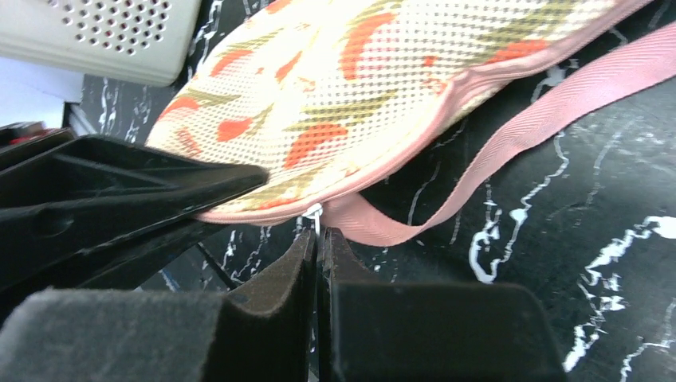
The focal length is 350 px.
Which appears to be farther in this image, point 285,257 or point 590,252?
point 590,252

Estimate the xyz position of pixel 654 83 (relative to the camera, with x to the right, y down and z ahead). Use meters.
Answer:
(0.130, -0.046, 0.141)

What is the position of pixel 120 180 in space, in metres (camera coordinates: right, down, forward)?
(-0.086, -0.006, 0.135)

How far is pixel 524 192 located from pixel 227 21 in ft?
0.991

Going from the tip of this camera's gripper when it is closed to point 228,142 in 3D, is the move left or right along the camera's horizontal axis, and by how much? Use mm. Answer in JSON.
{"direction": "left", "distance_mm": 48}

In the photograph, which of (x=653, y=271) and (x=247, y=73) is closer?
(x=653, y=271)

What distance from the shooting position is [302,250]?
111mm

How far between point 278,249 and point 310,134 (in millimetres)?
159

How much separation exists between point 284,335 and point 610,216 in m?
0.158

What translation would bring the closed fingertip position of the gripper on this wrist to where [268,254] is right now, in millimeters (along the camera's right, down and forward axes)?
(-52, 34, 147)

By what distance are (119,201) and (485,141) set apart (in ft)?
0.554

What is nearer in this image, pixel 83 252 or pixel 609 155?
pixel 83 252

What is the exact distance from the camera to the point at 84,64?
31.3 cm

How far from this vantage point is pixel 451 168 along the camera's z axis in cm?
19.5

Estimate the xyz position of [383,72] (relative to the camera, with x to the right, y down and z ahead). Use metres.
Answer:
(0.018, -0.049, 0.140)

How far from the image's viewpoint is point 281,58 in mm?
193

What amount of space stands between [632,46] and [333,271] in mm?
158

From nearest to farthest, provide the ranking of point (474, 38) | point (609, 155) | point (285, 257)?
point (285, 257), point (474, 38), point (609, 155)

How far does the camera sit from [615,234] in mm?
150

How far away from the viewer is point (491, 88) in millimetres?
145

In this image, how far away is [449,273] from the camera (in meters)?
0.197

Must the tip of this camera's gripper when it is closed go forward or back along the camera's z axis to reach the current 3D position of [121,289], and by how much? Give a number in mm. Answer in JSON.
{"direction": "back", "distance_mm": 24}

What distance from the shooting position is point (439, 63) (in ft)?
0.443

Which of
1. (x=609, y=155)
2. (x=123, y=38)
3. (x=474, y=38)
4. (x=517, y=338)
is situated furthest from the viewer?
(x=123, y=38)

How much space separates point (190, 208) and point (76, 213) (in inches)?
1.46

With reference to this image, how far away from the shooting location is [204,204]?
5.39 inches

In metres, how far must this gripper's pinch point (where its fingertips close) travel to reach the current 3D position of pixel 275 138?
0.048
